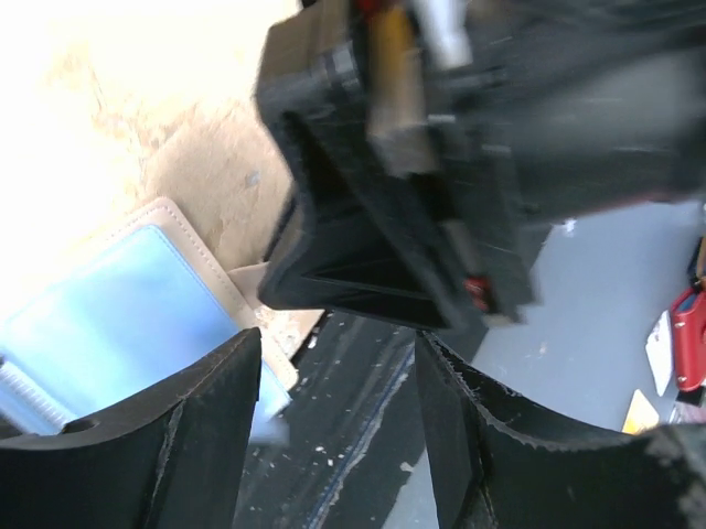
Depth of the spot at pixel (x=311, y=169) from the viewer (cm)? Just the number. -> 8.8
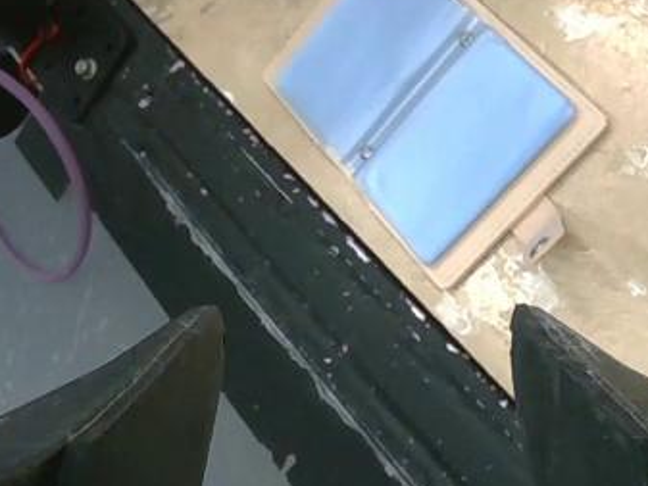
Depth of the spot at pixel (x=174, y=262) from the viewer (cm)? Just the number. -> 43.1
